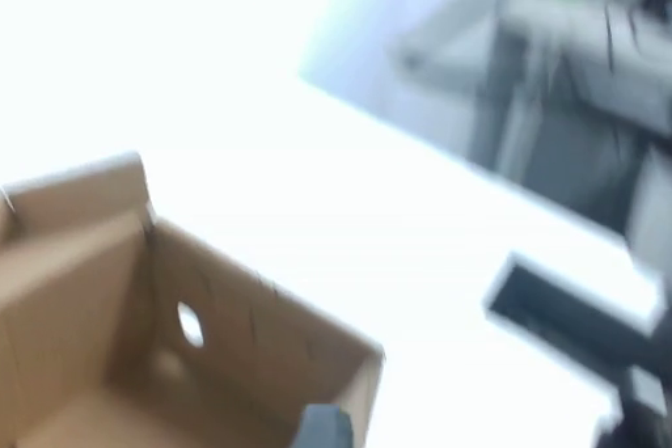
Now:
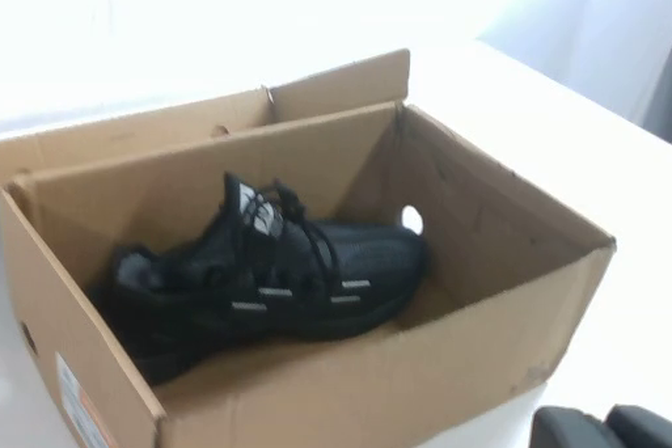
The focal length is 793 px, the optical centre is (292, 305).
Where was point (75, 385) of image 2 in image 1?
out of view
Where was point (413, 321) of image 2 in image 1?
out of view
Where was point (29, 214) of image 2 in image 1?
out of view
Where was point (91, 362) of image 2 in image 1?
out of view
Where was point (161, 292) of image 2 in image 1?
out of view
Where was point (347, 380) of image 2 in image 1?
out of view
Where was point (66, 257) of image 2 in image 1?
out of view
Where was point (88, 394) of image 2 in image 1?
out of view
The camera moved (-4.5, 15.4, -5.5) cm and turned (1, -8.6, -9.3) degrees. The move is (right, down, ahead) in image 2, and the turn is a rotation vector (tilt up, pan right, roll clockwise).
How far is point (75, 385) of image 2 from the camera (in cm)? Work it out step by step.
Same point in image 1: out of view, so can't triangulate
Estimated depth: about 45.4 cm
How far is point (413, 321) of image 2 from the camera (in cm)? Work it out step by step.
Same point in image 1: out of view, so can't triangulate
Estimated depth: about 61.0 cm
